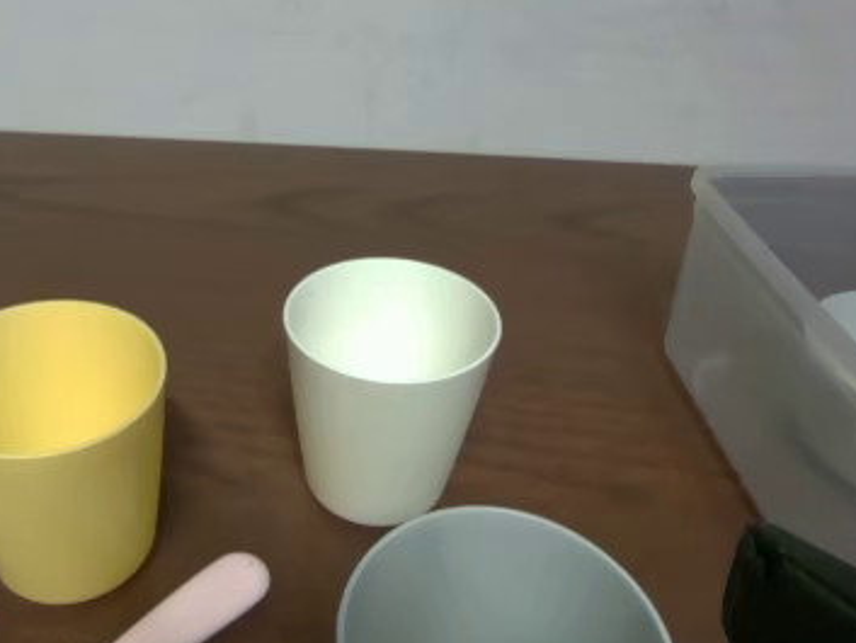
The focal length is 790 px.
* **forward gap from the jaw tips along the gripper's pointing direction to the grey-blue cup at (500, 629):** 9 centimeters
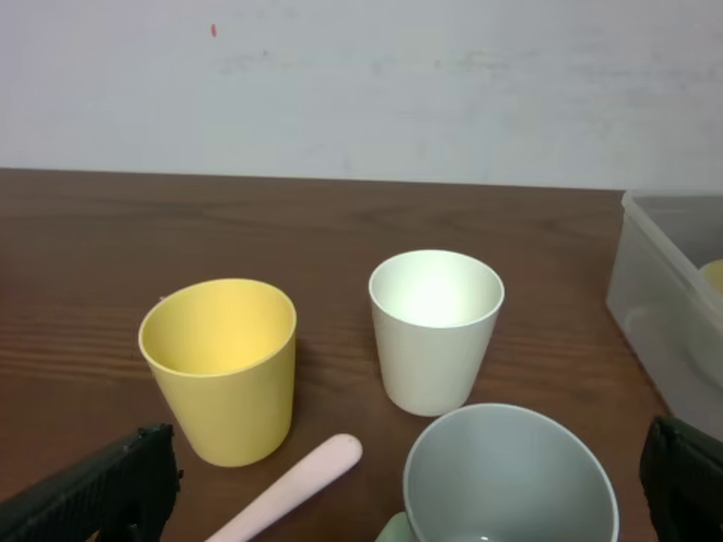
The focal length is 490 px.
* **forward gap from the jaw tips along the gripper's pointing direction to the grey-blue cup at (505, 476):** 8 centimeters
